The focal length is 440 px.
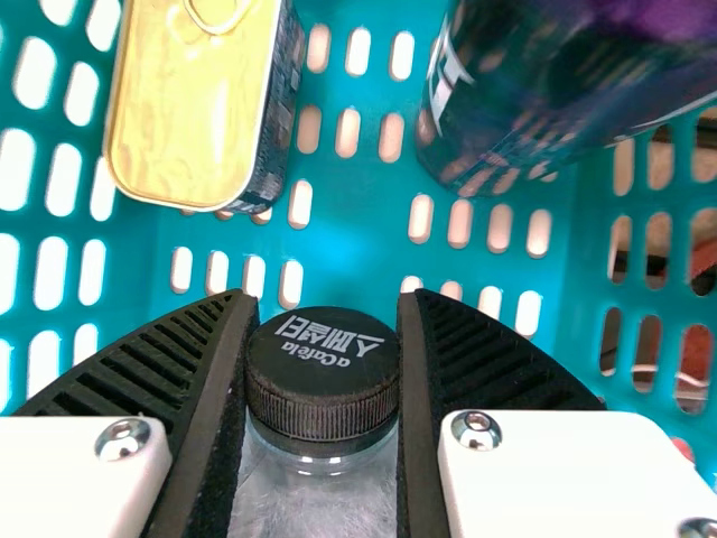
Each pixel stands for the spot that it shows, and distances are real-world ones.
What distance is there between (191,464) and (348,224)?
14.5 centimetres

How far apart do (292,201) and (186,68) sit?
7.0cm

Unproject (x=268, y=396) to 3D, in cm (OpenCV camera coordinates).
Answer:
(-2.0, 3.0, 9.8)

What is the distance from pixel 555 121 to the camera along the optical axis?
86 mm

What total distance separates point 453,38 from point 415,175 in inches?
4.20

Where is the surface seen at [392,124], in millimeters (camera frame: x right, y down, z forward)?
(16, -63, 201)

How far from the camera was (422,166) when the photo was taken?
7.71 inches

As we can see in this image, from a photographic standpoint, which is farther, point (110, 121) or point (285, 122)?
point (285, 122)

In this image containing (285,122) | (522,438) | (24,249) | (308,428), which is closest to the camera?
(522,438)

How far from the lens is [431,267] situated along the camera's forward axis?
201mm

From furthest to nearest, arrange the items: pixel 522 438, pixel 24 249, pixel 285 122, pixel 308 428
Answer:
pixel 285 122, pixel 24 249, pixel 308 428, pixel 522 438

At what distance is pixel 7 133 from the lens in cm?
13.7

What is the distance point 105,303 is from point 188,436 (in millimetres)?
135

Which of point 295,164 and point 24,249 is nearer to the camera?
point 24,249

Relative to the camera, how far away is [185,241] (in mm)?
207

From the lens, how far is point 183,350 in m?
0.095

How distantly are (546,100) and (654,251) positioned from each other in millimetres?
96

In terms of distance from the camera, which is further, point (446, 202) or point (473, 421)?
point (446, 202)

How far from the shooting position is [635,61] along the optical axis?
6.1 cm

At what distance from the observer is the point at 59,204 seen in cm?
15.7

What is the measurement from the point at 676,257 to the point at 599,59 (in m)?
0.101

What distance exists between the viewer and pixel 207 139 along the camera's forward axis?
0.157 m

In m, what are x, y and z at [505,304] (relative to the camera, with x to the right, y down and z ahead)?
(0.067, 0.019, 0.200)
